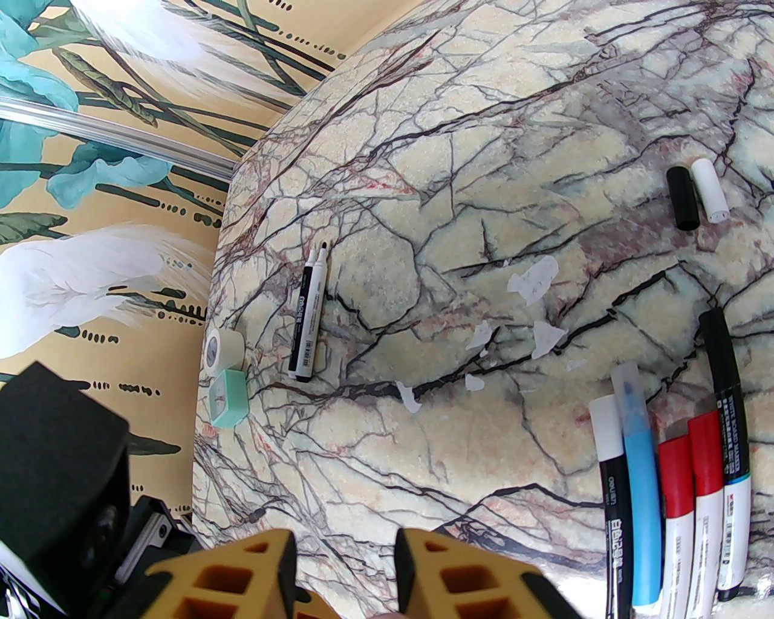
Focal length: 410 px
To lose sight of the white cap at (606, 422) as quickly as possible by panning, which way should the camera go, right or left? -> left
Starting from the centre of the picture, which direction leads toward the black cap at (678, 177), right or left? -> right
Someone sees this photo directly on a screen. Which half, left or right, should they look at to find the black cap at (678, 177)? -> right
